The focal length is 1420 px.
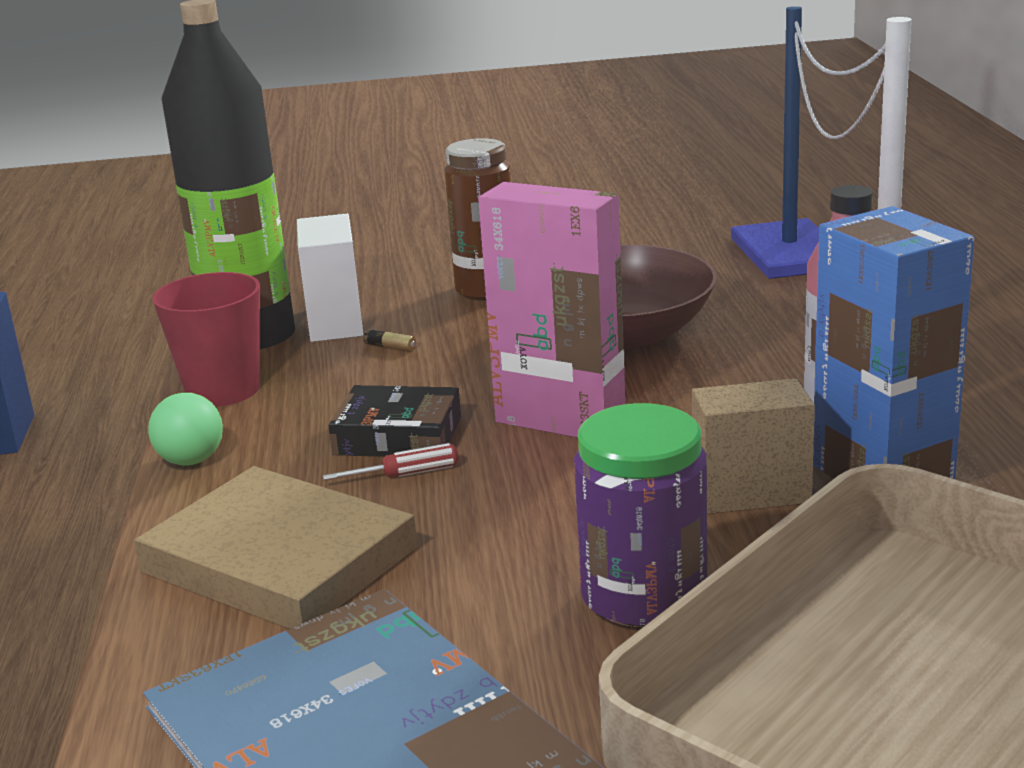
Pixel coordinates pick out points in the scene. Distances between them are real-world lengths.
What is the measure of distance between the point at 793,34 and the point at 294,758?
88.0cm

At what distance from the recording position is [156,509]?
3.477 ft

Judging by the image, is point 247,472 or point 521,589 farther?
point 247,472

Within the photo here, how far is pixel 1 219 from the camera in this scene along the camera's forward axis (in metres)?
4.81

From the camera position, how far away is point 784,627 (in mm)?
870

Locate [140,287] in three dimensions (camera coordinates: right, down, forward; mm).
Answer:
(-1078, -280, 4128)

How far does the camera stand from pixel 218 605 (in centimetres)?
93.8

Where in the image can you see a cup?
(213, 334)

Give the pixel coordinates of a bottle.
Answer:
(226, 167)

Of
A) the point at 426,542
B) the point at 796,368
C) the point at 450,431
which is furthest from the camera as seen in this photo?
the point at 796,368

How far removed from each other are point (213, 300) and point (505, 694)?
0.56 meters

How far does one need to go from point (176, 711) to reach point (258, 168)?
585mm

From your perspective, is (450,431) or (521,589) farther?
(450,431)

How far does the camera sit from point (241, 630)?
2.985ft

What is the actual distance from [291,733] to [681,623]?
229 mm

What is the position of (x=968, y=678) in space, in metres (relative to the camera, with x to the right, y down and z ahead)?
(0.261, 0.169, 0.814)

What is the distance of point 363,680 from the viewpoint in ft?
2.74

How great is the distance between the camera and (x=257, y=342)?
3.996 ft

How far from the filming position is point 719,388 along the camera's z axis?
1.00 m
